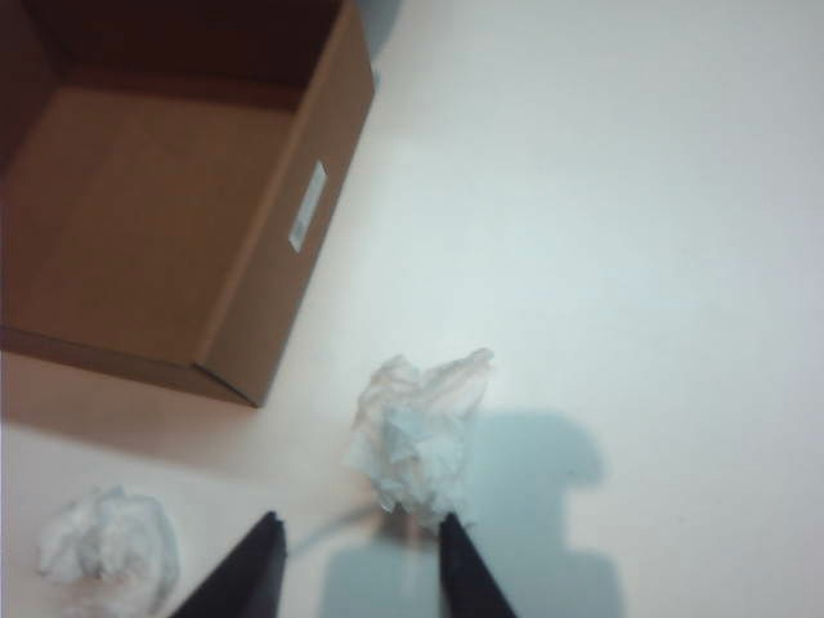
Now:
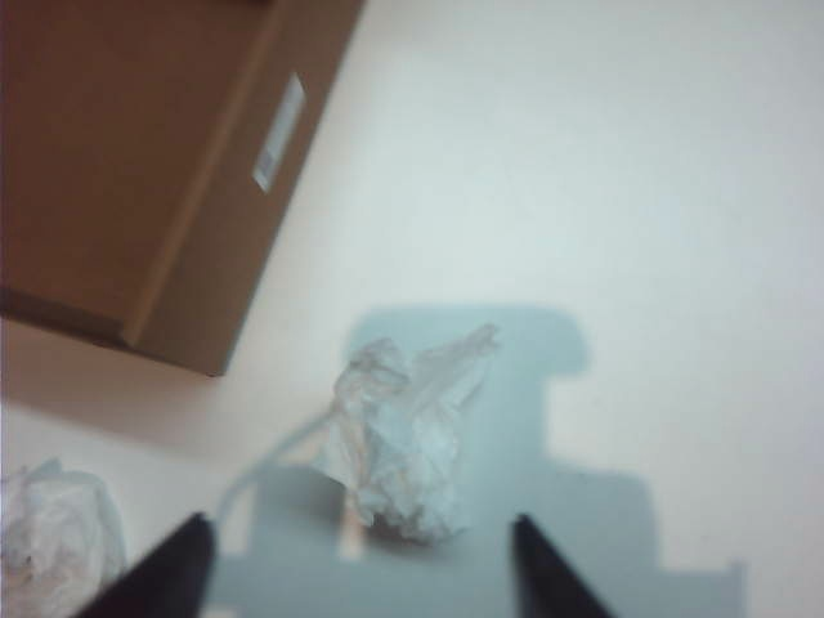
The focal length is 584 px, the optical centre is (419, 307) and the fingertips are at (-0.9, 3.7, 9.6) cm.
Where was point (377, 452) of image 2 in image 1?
[394, 441]
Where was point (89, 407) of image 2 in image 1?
[149, 440]
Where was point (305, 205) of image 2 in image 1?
[329, 263]
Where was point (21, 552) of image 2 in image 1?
[92, 559]
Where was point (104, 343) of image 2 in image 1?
[165, 384]
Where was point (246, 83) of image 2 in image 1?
[283, 166]
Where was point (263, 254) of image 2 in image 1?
[296, 302]
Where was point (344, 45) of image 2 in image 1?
[356, 140]
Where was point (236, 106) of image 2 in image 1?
[276, 183]
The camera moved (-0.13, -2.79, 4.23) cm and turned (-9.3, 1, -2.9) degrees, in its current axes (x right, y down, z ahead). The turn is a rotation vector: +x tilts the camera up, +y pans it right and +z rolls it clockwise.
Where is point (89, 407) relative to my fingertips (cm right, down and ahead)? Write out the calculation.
Same point in image 1: (149, 440)
Lens distortion: small
Corrected for the turn = (149, 440) rotated by (9.3, -1, 2.9) degrees = (139, 330)
Shift in y = 330 - 407 = -77 px
Pixels from centre = 330 - 307 = 23 px
Depth = (focal length * move down - pixels from centre * move ahead) / shift = (584 * (-2.79) - 23 * 4.23) / (-77) = (-1629.36 - 97.29) / (-77) = -1726.65 / (-77) = 22.4 cm
Right of the camera = (x - centre x) * depth / focal length = (89 - 419) * 22.4 / 584 = -12.7 cm
Down from the camera = (y - centre y) * depth / focal length = (407 - 307) * 22.4 / 584 = 3.8 cm
From the fingertips = (right, down, depth) - fingertips = (-12.7, 3.8, 22.4) - (-0.9, 3.7, 9.6) = (-11.8, 0.1, 12.8) cm
Would the fingertips close on that exact spot? no
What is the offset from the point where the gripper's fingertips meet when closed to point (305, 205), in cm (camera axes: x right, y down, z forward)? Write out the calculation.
Same point in image 1: (329, 263)
Lens distortion: small
Corrected for the turn = (329, 263) rotated by (9.3, -1, 2.9) degrees = (321, 160)
Shift in y = 160 - 205 = -45 px
Pixels from centre = 160 - 307 = -147 px
Depth = (focal length * move down - pixels from centre * move ahead) / shift = (584 * (-2.79) - (-147) * 4.23) / (-45) = (-1629.36 - (-621.81)) / (-45) = -1007.55 / (-45) = 22.4 cm
Right of the camera = (x - centre x) * depth / focal length = (305 - 419) * 22.4 / 584 = -4.4 cm
Down from the camera = (y - centre y) * depth / focal length = (205 - 307) * 22.4 / 584 = -3.9 cm
From the fingertips = (right, down, depth) - fingertips = (-4.4, -3.9, 22.4) - (-0.9, 3.7, 9.6) = (-3.5, -7.6, 12.8) cm
Would the fingertips close on that exact spot? no
